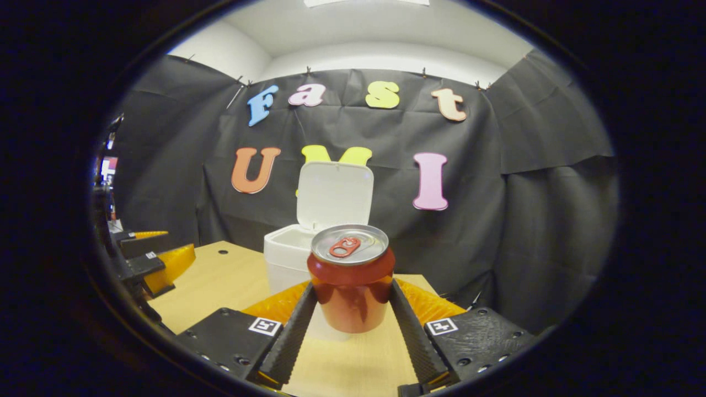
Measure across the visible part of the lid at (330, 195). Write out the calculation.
Real size ~ 19.3 cm
Edge pixels: (298, 194), (371, 198)
Apparent size = sqrt((371 - 298)**2 + (198 - 194)**2) = 73 px
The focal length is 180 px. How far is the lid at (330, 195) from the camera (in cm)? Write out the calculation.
Depth = focal length * real size / apparent size = 180 * 19.3 / 73 = 47.6 cm
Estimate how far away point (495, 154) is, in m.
0.684
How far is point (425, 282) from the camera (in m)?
0.666
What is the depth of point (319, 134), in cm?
83.7
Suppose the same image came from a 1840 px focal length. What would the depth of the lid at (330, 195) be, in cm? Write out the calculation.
Depth = focal length * real size / apparent size = 1840 * 19.3 / 73 = 486.5 cm
